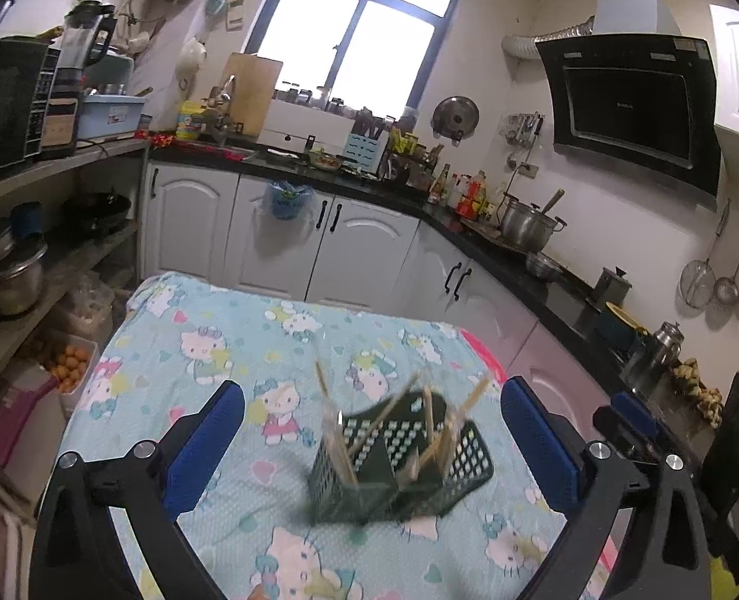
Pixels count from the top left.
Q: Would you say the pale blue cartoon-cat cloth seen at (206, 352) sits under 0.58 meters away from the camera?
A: Yep.
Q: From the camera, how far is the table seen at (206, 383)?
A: About 0.396 meters.
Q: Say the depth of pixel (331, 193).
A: About 1.257 meters.
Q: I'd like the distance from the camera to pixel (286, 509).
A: About 0.282 meters.
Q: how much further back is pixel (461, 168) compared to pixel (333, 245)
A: About 0.448 meters.
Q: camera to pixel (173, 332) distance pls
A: About 0.449 meters.
